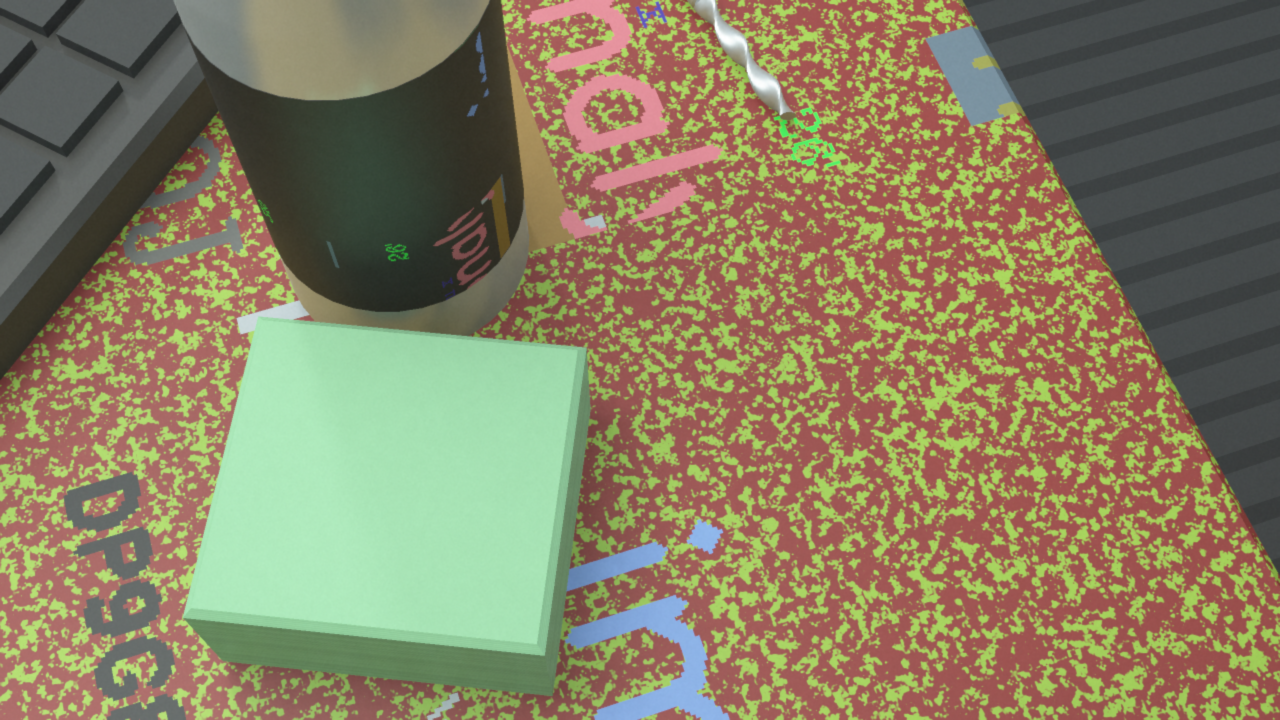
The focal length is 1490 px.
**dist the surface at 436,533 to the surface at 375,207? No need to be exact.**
Roughly 5 centimetres

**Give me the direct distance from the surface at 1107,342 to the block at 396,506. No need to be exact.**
Roughly 12 centimetres

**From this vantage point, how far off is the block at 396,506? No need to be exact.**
Roughly 22 centimetres

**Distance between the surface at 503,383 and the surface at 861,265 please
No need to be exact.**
Roughly 7 centimetres

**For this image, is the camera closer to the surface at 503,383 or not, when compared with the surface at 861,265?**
Yes

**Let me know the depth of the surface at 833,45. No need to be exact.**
Roughly 29 centimetres

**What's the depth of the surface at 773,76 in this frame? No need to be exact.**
Roughly 28 centimetres

